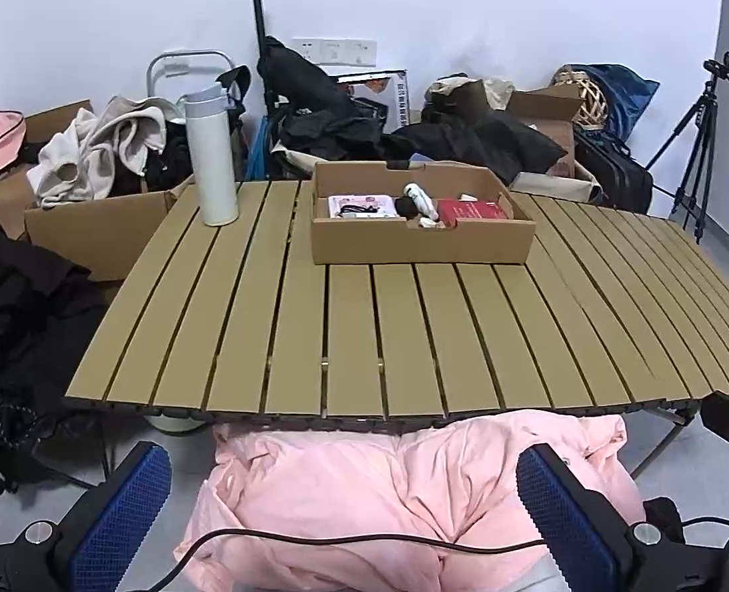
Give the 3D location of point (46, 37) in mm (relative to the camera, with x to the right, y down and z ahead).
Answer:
(-1062, -931, 875)

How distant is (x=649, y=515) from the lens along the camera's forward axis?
281mm

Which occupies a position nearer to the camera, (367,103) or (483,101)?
(483,101)

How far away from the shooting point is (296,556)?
0.774ft

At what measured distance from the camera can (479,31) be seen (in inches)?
40.79

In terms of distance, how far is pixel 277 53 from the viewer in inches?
34.68

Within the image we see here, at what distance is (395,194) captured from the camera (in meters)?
0.712

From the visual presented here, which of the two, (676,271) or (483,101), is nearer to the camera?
(676,271)

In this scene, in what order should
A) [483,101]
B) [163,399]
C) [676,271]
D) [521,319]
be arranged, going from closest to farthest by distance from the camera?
[163,399] < [521,319] < [676,271] < [483,101]

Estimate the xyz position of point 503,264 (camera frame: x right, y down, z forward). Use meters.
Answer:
(0.204, -0.048, 0.577)

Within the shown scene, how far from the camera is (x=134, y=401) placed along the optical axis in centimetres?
36.0

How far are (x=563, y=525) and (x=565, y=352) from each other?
1.383ft

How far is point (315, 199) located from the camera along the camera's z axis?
2.070 feet

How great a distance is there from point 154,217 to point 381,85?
0.731m

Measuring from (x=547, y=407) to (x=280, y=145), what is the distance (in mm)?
752

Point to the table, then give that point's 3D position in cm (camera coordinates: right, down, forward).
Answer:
[412,343], at (5.3, 5.2, 44.5)

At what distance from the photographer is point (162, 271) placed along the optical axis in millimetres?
528

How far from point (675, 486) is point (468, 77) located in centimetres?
133.9
